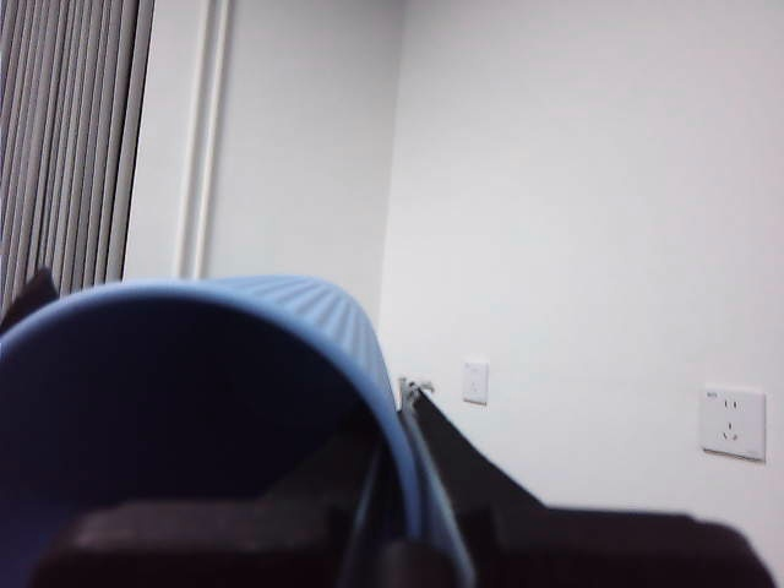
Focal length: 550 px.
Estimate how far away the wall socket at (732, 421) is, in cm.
75.7
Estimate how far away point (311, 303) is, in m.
0.139
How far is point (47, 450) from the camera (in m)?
0.114
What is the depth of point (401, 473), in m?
0.091
